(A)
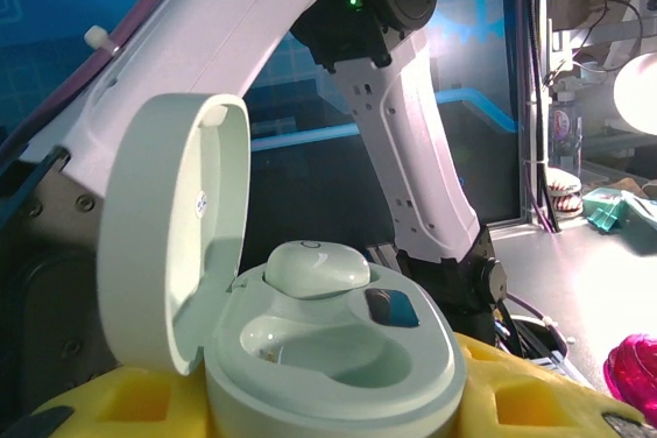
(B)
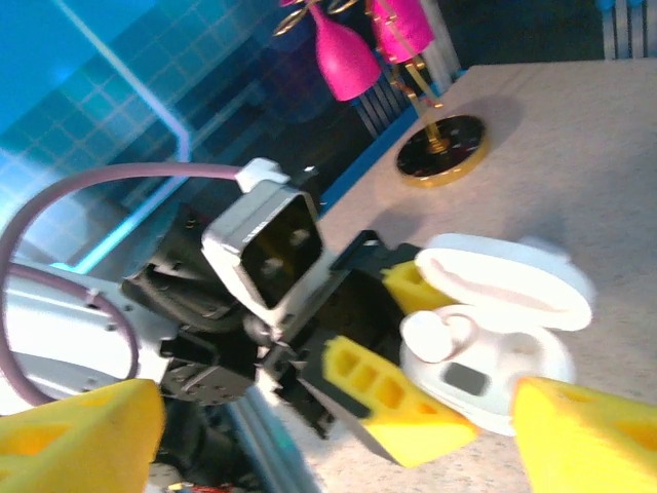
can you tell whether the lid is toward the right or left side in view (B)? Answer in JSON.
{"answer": "right"}

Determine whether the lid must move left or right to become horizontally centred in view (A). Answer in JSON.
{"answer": "right"}

